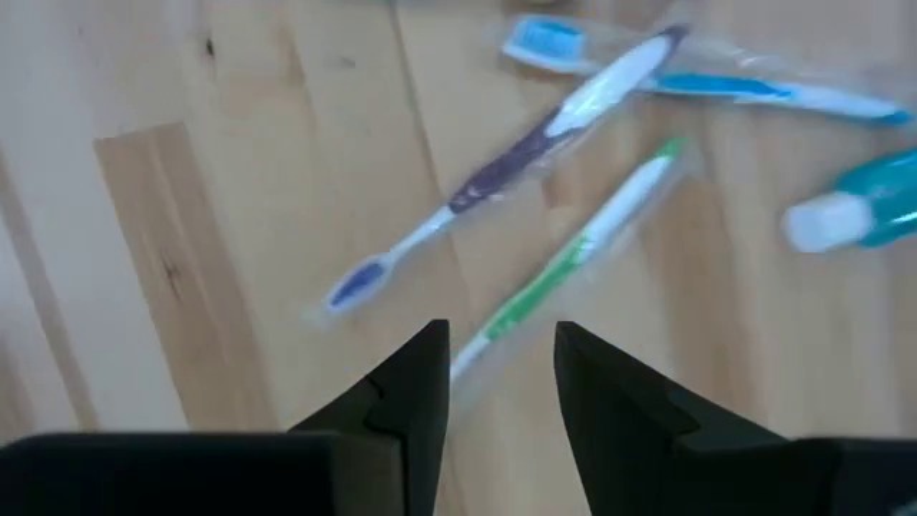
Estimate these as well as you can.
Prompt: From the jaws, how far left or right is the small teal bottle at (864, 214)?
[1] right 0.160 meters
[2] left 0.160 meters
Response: 1

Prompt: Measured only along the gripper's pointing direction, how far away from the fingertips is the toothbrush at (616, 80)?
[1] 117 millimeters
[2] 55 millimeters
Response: 1

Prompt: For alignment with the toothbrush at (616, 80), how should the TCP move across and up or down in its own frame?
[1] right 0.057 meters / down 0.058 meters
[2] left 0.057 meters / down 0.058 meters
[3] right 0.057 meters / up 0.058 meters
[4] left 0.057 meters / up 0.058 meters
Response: 3

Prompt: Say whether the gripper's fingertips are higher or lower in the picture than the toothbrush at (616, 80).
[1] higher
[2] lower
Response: 2

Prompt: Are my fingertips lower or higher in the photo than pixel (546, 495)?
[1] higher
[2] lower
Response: 1

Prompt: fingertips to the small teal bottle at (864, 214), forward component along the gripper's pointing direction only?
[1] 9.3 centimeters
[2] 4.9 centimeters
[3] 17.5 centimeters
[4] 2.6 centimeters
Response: 1

